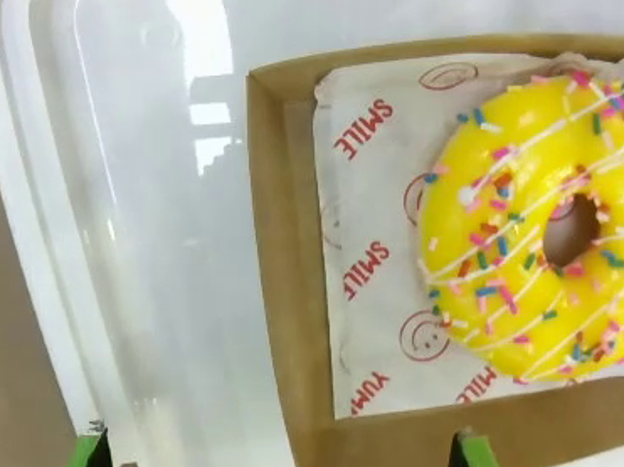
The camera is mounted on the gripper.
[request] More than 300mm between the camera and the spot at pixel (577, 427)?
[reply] no
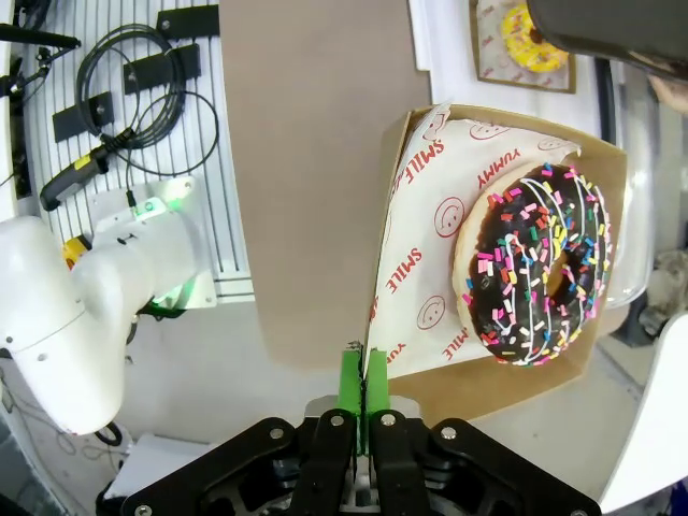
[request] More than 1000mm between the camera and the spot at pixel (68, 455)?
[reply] yes
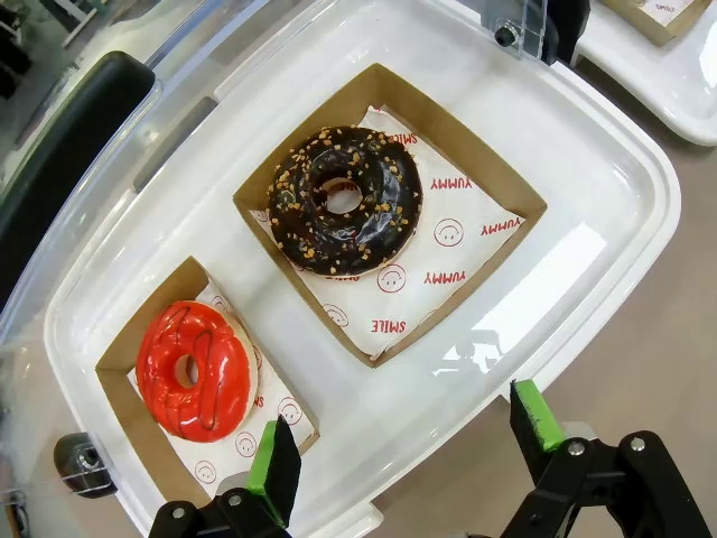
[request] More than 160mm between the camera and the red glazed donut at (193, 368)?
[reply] yes
